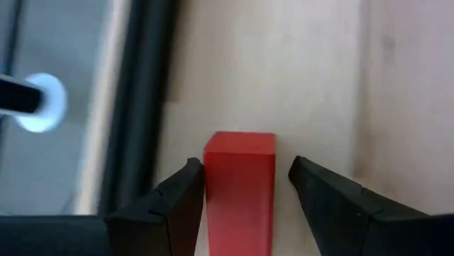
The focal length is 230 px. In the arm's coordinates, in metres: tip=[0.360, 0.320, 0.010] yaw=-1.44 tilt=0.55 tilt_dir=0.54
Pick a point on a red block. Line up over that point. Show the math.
Red block: at (240, 178)
Where the gripper would land: (250, 170)
Gap right in the picture: about -0.001 m
Gap up in the picture: about -0.003 m
Picture right, in the arm's axes = (cos(yaw), sin(yaw)) = (cos(-1.44), sin(-1.44)) = (0.130, -0.991)
Picture up, in the arm's axes = (-sin(yaw), cos(yaw)) = (0.991, 0.130)
Move = gap right * picture right + gap up * picture up = -0.001 * (0.130, -0.991) + (-0.003) * (0.991, 0.130) = (-0.003, 0.001) m
New position = tip + move = (0.360, 0.320) + (-0.003, 0.001) = (0.357, 0.321) m
Distance to move = sqrt((-0.003)^2 + 0.001^2) = 0.003 m
Lined up before the move (within 0.02 m)? 0.003 < 0.02, so yes
